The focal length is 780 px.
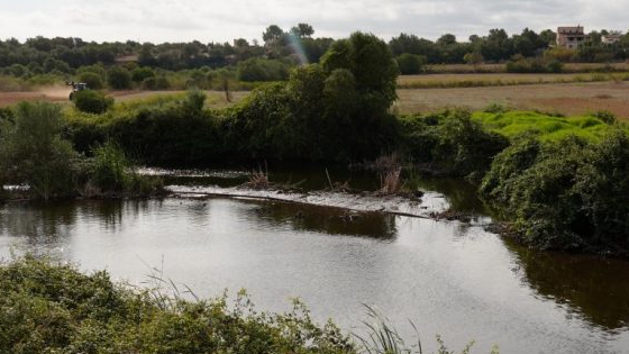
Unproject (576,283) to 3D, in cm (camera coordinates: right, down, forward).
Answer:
(634, 257, 1851)

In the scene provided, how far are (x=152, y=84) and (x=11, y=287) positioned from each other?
5365 centimetres

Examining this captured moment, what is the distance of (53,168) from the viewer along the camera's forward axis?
96.9ft

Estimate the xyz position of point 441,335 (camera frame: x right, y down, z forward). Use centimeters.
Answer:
(239, 296, 1435)

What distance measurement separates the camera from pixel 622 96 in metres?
49.4

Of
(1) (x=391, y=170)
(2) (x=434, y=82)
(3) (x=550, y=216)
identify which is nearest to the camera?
(3) (x=550, y=216)

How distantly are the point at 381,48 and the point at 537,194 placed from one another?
16.7 meters

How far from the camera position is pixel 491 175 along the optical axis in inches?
1149

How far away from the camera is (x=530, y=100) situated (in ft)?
159

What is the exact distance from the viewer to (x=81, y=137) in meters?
36.5

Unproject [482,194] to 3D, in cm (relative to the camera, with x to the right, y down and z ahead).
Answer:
(643, 69, 2967)

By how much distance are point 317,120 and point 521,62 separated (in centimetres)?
4870

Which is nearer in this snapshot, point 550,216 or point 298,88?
point 550,216

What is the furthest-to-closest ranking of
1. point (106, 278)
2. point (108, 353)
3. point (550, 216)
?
1. point (550, 216)
2. point (106, 278)
3. point (108, 353)

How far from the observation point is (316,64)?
128 feet

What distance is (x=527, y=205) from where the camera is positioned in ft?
75.2

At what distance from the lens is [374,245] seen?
21782 mm

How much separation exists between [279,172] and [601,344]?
2300 centimetres

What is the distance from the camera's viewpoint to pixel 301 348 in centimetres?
1036

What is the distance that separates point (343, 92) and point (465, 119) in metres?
5.94

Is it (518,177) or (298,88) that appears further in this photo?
(298,88)

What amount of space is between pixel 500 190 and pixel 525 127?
674cm
